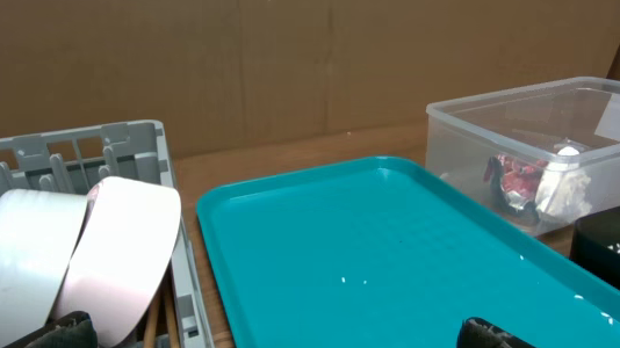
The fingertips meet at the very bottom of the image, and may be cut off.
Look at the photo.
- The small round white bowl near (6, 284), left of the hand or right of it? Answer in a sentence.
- For alignment with the small round white bowl near (6, 284), the direction of travel is left.
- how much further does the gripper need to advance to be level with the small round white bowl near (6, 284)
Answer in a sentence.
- Moving straight along its axis, the tool tip reaches the level of the small round white bowl near (6, 284) after 9.3 cm.
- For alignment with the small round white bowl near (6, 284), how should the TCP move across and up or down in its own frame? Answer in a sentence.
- The sideways and vertical offset from the gripper's axis to the small round white bowl near (6, 284) is 14.9 cm to the left and 6.1 cm down.
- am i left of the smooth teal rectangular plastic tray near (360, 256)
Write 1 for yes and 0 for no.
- 1
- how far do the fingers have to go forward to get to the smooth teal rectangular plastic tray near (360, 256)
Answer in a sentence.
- Projected onto the approach axis, the distance from the fingertips to the smooth teal rectangular plastic tray near (360, 256) comes to 23.7 cm.
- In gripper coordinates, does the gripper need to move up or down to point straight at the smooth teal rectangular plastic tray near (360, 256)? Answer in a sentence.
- To aim directly at the smooth teal rectangular plastic tray near (360, 256), the end effector must shift, in its own frame, down.
